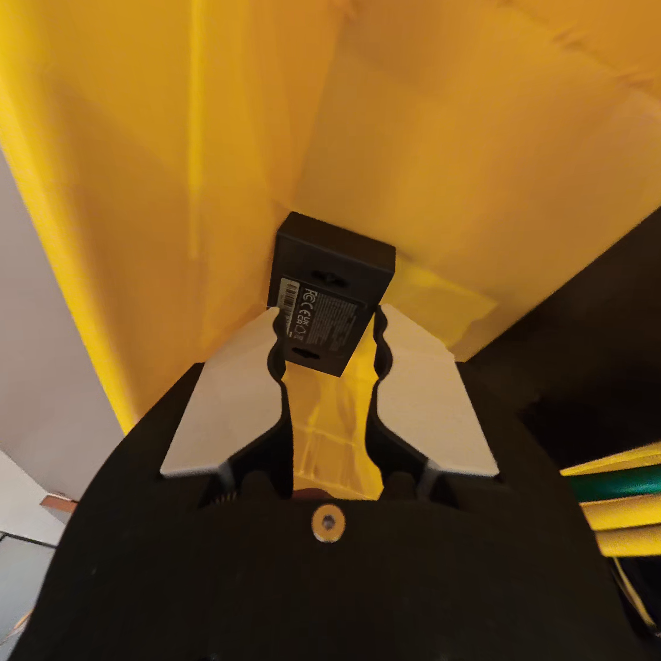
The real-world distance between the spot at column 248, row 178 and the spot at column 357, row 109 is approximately 54 mm.
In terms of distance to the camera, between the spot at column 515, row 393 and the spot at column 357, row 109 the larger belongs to the spot at column 515, row 393.
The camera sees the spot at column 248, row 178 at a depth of 80 mm.
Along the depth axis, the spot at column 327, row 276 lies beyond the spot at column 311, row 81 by 35 mm.
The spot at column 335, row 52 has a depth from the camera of 93 mm.
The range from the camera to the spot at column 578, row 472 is 95 mm.
